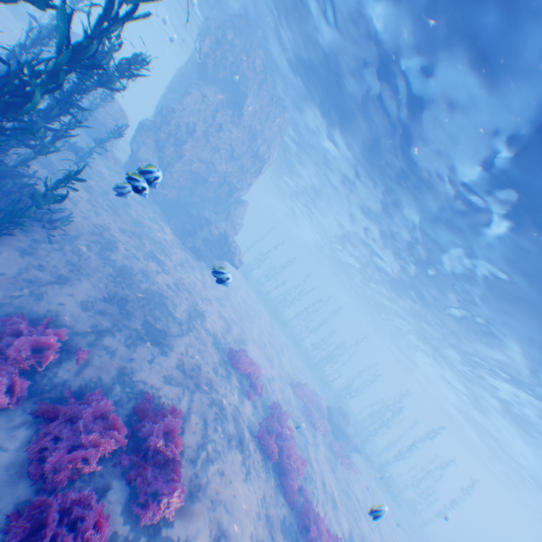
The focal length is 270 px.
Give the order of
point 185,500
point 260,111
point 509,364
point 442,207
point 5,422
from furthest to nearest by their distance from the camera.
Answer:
point 260,111, point 509,364, point 442,207, point 185,500, point 5,422

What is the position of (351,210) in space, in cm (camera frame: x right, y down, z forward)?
(706, -535, 2392)

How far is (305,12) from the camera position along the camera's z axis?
12672 mm

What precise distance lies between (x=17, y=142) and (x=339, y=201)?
880 inches

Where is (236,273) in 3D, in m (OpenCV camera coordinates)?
(-4.30, 0.27, 34.00)

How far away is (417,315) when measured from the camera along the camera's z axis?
2697 centimetres

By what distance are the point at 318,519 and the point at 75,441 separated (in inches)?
334

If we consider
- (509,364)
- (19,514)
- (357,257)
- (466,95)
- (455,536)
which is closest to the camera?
(19,514)

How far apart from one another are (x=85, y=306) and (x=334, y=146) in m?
17.5

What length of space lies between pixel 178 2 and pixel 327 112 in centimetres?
2438

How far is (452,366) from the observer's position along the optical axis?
2772 cm

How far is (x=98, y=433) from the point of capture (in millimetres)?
5285

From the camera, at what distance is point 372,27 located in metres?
10.1

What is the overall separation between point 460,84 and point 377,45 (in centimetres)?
378

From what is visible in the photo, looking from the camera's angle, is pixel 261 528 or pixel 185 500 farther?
pixel 261 528

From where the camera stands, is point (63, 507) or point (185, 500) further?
point (185, 500)

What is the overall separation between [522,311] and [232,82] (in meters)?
22.9

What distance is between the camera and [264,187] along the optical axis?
58562 mm

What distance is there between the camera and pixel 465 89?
8672 millimetres

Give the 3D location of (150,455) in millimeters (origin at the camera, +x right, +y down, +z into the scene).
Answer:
(-2548, 3890, 5723)

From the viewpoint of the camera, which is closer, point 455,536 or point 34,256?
point 34,256

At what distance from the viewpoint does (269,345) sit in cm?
2281

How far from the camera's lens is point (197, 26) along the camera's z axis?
1077 inches
